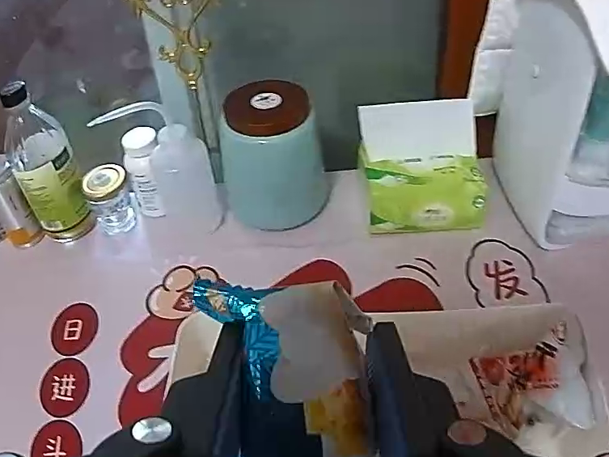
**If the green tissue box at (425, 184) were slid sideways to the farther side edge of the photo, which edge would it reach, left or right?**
left

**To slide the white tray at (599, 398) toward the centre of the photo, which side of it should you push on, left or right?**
right

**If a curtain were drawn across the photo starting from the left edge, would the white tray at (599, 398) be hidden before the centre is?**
no

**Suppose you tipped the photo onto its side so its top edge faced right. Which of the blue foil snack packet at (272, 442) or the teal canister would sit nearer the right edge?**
the teal canister

